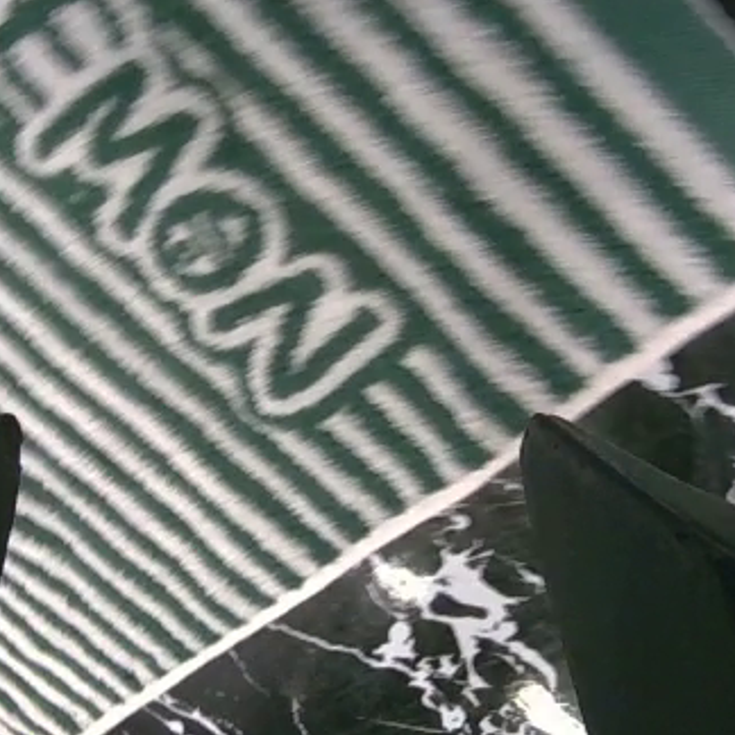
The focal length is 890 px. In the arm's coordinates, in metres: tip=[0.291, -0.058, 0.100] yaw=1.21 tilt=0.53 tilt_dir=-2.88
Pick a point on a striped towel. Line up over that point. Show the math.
Striped towel: at (232, 125)
Where the gripper would land: (384, 256)
Gap right in the picture ≈ -0.039 m
Gap up in the picture ≈ 0.031 m
Picture right, in the arm's axes = (cos(yaw), sin(yaw)) = (cos(1.21), sin(1.21)) = (0.353, 0.936)
Picture up, in the arm's axes = (-sin(yaw), cos(yaw)) = (-0.936, 0.353)
Move = gap right · picture right + gap up · picture up = -0.039 · (0.353, 0.936) + 0.031 · (-0.936, 0.353) = (-0.043, -0.026) m
Target = tip + move = (0.291, -0.058) + (-0.043, -0.026) = (0.248, -0.084) m
Length of the move = √((-0.043)² + (-0.026)²) = 0.050 m
Lined up already (within 0.02 m)? 0.050 ≥ 0.02, so no
